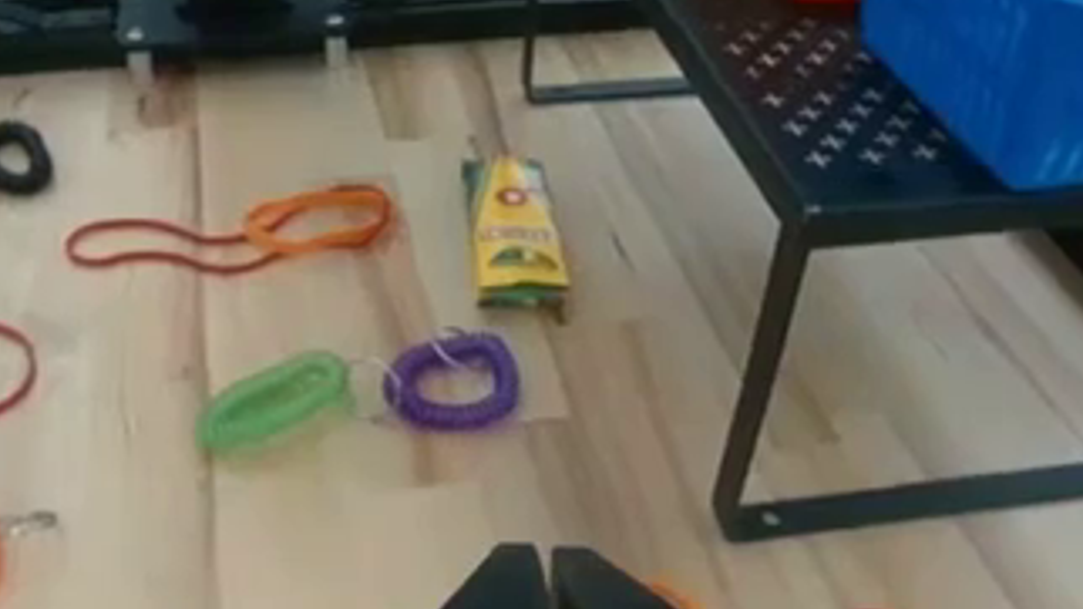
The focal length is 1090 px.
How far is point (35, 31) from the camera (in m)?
0.587
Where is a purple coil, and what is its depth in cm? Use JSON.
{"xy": [475, 344], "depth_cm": 43.4}
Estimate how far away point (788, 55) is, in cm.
33.7
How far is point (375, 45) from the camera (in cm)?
62.5
